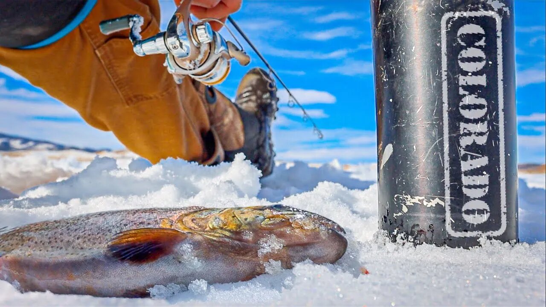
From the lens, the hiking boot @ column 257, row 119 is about 135 centimetres away.
